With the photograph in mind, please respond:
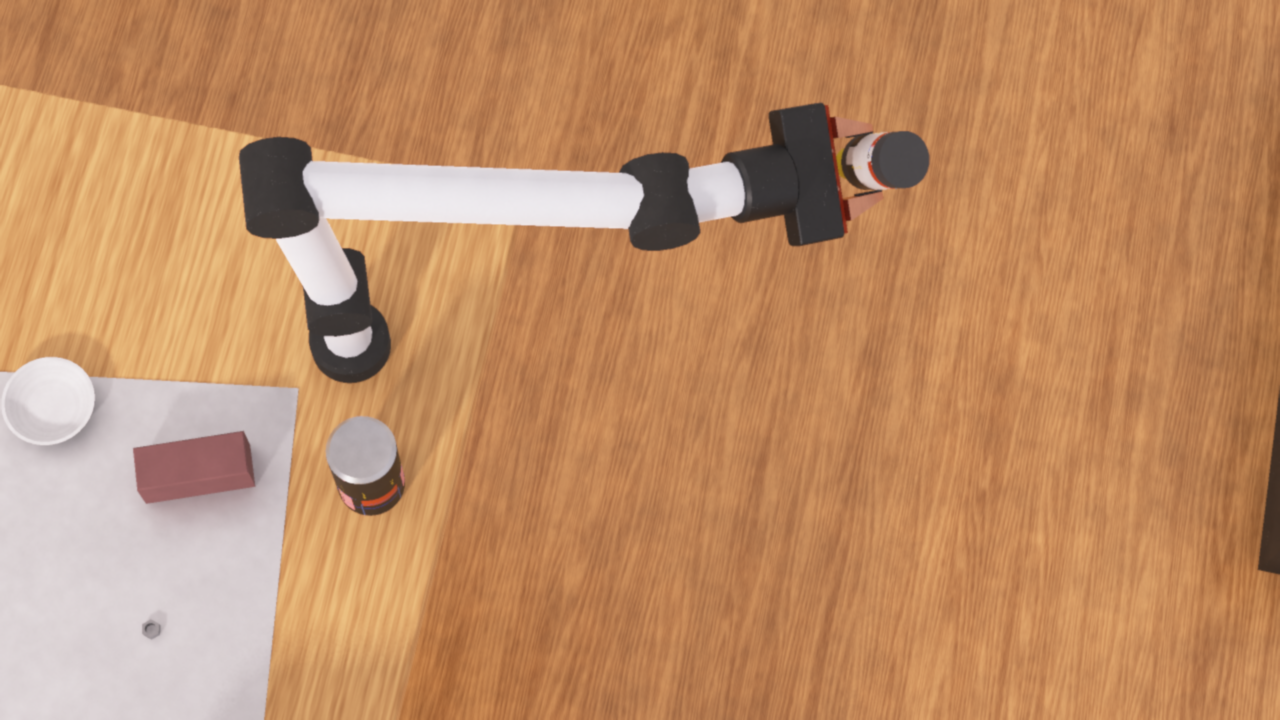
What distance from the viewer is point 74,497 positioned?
222.3cm

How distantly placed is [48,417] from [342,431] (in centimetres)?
32.8

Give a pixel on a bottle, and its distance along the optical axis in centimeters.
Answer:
(884,160), 198.3 centimeters

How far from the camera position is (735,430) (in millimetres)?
3206

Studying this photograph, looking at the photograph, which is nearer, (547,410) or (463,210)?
(463,210)

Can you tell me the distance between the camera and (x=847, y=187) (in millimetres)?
3332

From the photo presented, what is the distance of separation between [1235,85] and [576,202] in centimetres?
177.8

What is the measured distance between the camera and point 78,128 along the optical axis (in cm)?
235.4

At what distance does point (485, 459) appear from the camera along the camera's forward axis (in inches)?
125.28

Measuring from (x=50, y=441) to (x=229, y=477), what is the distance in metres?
0.19

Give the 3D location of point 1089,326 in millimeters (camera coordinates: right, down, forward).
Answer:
(646, -48, 3271)

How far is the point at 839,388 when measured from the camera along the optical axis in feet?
10.60

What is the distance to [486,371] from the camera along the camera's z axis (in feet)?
10.58

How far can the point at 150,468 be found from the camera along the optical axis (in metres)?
2.18

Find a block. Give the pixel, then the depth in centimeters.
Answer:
[193,467], 218.5 centimeters

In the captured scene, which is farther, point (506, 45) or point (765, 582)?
point (506, 45)

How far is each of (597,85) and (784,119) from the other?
4.647 feet

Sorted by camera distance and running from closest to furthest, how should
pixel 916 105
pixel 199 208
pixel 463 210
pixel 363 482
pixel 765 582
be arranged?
1. pixel 463 210
2. pixel 363 482
3. pixel 199 208
4. pixel 765 582
5. pixel 916 105

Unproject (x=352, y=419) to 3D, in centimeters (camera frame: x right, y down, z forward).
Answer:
(-27.0, 5.6, 213.2)
